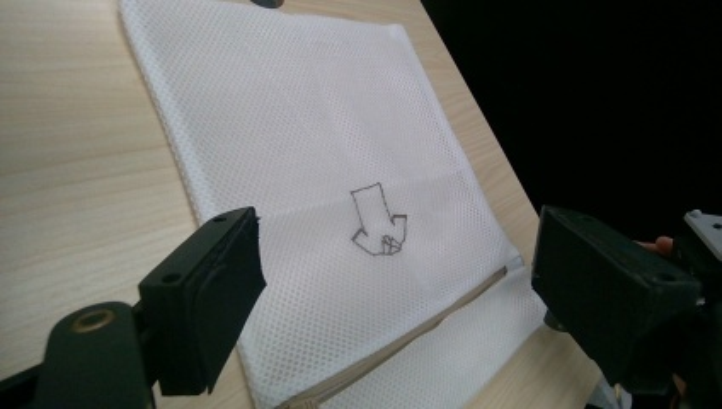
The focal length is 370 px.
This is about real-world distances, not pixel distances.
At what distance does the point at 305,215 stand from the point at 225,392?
0.125 meters

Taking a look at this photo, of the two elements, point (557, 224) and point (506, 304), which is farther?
point (506, 304)

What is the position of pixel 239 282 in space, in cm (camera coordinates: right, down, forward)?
(-2.7, 1.7, 8.2)

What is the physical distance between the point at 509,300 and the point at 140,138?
1.164ft

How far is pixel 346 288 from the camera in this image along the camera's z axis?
0.275 metres

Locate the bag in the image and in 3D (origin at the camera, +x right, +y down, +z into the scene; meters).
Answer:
(324, 145), at (-0.031, -0.050, 0.311)

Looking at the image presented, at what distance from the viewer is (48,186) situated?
20.3 centimetres

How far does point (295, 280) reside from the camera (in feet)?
0.838

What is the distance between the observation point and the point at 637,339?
6.8cm

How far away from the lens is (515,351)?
35.6 cm

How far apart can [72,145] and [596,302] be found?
10.44 inches

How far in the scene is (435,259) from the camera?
13.26 inches

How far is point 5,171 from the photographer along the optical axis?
0.641 ft

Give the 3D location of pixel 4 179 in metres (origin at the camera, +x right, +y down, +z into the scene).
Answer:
(-0.188, -0.013, 0.194)

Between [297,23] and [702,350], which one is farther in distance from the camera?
[297,23]

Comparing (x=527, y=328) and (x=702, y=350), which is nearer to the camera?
(x=702, y=350)

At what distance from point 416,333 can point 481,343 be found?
0.077m

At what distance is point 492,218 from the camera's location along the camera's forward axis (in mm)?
411
